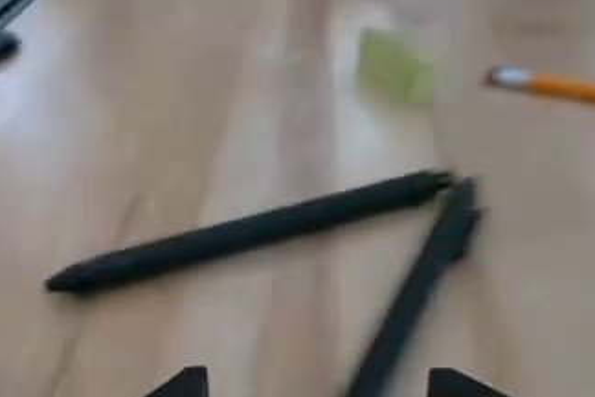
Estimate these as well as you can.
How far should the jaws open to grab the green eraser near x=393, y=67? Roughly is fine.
Approximately 1 inch.
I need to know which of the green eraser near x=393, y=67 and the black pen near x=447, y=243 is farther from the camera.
The green eraser.
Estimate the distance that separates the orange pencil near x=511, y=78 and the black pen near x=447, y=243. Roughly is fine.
Approximately 6 inches.
